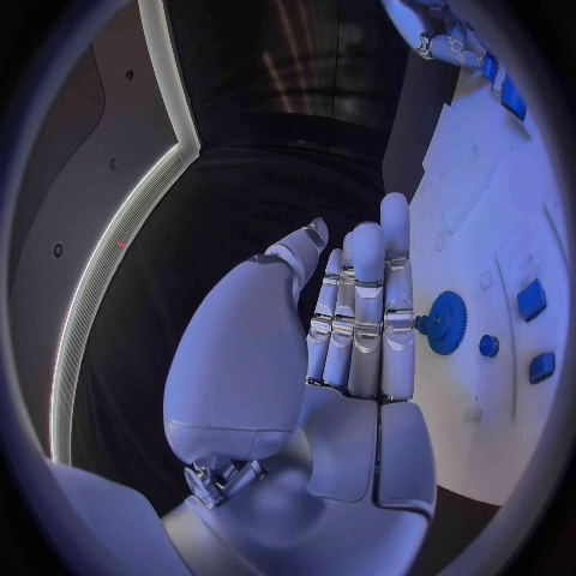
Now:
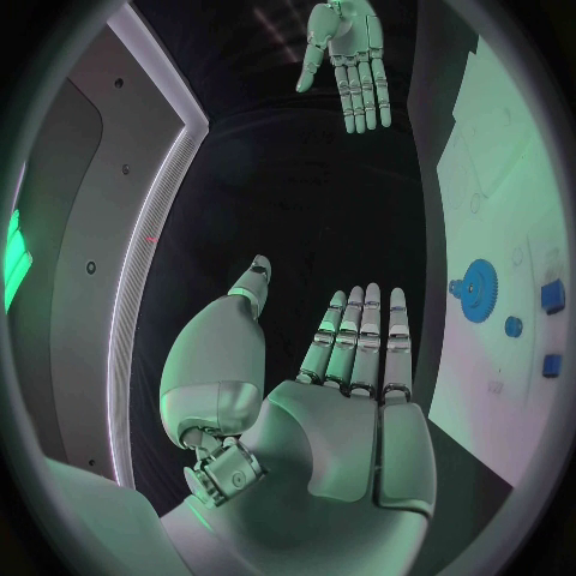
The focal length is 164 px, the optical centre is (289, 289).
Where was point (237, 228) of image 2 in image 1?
[207, 255]
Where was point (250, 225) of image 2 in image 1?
[220, 254]
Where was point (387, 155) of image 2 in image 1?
[359, 210]
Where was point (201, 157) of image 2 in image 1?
[186, 178]
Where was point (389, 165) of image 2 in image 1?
[361, 219]
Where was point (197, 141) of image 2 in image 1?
[186, 161]
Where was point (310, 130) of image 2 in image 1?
[291, 177]
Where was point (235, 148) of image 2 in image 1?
[220, 178]
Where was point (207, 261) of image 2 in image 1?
[172, 281]
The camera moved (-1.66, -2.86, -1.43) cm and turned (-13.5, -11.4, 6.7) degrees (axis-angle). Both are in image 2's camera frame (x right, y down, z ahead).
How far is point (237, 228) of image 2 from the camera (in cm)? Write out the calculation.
Same point in image 1: (207, 255)
Lens distortion: too large to triangulate
Estimated depth ≈ 81.9 cm
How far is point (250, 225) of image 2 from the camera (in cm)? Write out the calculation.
Same point in image 1: (220, 254)
Lens distortion: too large to triangulate
Estimated depth ≈ 79.8 cm
